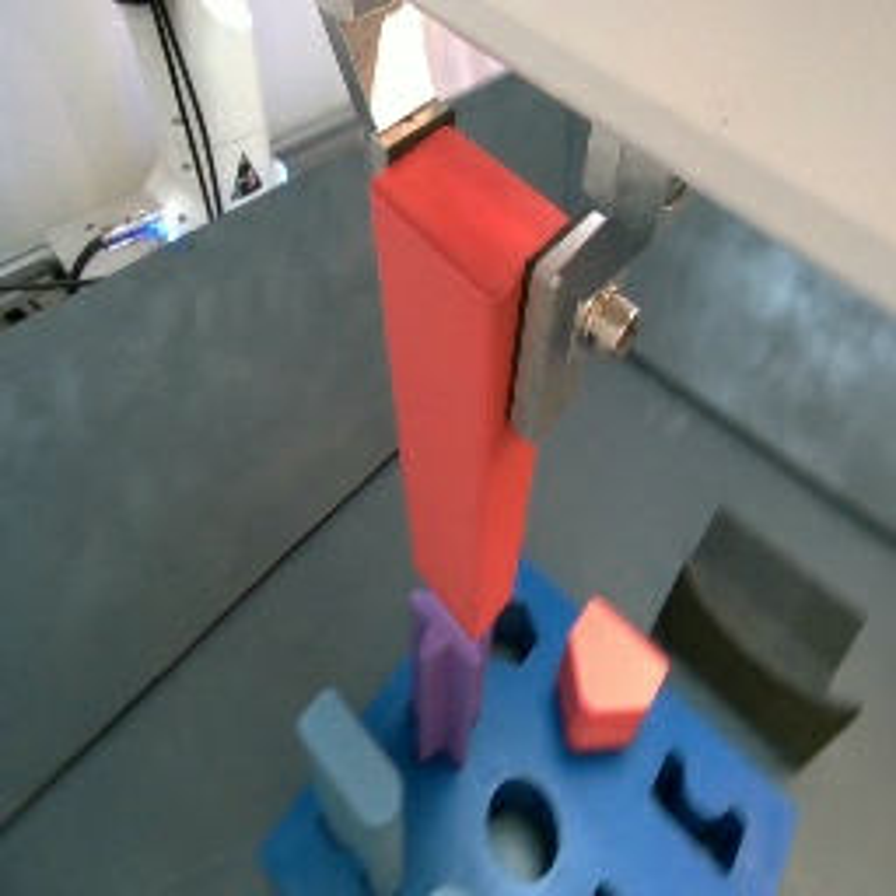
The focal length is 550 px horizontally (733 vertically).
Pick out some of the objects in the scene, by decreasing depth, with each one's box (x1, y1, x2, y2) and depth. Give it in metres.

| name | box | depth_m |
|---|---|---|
| dark curved block | [654, 511, 864, 766] | 0.438 |
| blue shape sorter board | [262, 564, 794, 896] | 0.358 |
| red pentagon block | [556, 598, 668, 752] | 0.316 |
| light blue block | [298, 690, 406, 896] | 0.228 |

